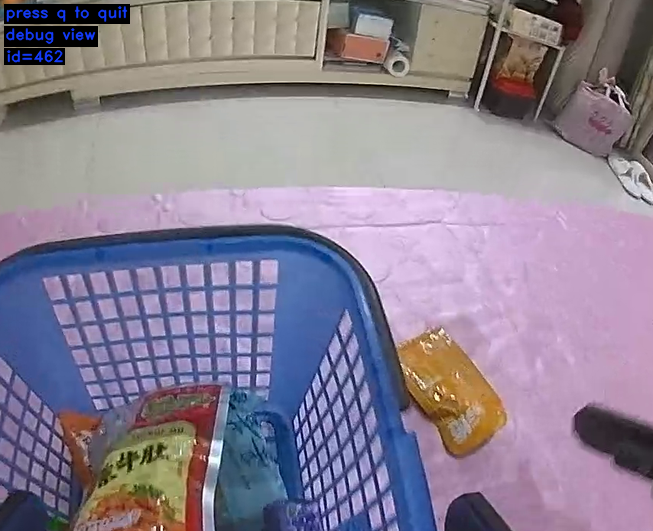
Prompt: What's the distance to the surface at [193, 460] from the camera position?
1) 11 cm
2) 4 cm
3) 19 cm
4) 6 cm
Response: 3

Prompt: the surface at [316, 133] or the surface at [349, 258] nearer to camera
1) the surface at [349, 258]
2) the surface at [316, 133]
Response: 1

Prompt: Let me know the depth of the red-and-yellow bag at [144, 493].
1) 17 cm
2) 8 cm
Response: 1

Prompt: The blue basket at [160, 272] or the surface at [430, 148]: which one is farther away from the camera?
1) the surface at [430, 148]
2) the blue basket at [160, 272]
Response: 1

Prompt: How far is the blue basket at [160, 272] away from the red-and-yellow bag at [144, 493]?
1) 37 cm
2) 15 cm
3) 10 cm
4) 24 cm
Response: 3

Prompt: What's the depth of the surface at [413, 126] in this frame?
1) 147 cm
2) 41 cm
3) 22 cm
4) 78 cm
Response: 1

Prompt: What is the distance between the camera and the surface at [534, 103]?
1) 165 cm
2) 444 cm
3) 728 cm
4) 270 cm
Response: 1

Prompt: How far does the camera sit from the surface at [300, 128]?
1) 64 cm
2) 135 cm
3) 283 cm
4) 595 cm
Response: 2

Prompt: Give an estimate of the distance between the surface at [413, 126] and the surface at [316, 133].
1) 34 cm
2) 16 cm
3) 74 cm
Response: 1

